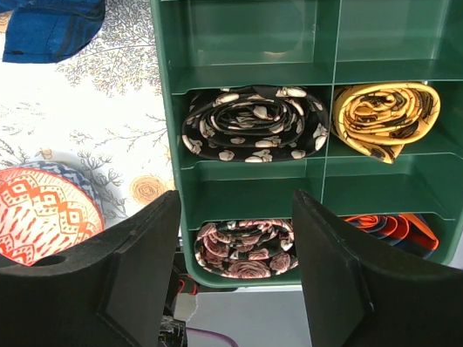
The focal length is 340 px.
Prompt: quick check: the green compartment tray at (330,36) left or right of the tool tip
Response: Right.

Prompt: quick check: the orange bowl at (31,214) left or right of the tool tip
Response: Left.

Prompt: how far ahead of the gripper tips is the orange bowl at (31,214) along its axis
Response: Roughly 8 centimetres.

